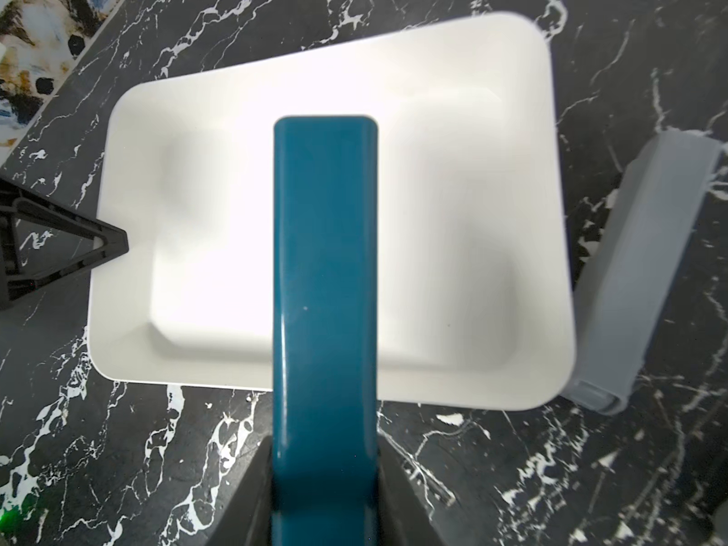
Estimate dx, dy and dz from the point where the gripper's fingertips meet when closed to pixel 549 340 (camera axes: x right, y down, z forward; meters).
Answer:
(0.106, -0.018, 0.077)

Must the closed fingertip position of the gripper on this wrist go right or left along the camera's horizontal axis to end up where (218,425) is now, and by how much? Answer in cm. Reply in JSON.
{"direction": "left", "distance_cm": 9.6}

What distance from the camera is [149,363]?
20.6 cm

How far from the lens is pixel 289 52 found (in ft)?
0.884

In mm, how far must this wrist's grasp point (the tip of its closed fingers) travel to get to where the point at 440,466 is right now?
127

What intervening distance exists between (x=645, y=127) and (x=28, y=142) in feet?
1.803

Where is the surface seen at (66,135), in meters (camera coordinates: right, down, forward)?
(-0.310, -0.133, 0.287)

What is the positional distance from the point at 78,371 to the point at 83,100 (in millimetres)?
261

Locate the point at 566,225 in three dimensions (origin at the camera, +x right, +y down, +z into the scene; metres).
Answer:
(0.129, -0.028, 0.213)

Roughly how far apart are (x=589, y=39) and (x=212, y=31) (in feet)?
1.042

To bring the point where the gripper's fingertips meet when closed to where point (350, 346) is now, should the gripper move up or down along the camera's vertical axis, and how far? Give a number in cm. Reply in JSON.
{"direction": "up", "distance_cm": 3.5}

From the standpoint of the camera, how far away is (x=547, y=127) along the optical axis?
180mm

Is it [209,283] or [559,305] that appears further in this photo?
[209,283]

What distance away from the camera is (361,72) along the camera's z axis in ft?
0.715

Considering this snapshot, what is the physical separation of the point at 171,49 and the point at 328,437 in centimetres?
37.7

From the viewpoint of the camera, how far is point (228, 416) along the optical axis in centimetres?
21.2

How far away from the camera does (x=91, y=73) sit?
30.0 cm

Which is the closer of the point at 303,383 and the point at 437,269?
the point at 303,383

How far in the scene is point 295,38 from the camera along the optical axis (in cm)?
27.2

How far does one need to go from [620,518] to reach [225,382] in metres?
0.232

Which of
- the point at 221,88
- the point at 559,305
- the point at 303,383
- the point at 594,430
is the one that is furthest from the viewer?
the point at 221,88

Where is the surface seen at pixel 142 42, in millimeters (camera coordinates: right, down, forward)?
(-231, -224, 297)

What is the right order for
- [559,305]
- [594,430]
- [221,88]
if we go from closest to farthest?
[559,305] → [594,430] → [221,88]

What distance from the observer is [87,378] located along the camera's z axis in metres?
0.229

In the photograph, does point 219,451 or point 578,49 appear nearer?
point 219,451

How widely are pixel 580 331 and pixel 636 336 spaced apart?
0.073 ft

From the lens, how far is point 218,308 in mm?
228
